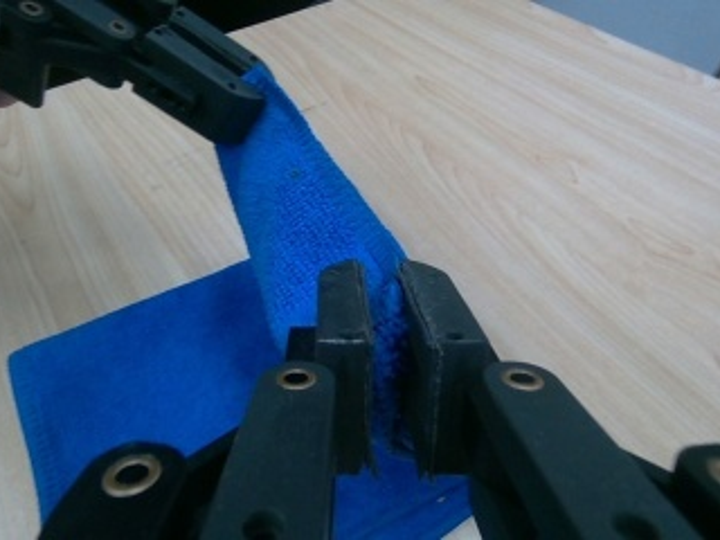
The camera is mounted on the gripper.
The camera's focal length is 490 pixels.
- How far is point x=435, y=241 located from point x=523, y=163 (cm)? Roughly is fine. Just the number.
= 9
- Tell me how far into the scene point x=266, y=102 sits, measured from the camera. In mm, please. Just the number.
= 157
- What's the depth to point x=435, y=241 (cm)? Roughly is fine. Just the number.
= 28
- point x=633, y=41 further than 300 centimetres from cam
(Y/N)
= N.
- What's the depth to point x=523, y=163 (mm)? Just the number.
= 321
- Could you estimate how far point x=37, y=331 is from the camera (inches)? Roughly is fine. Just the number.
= 9
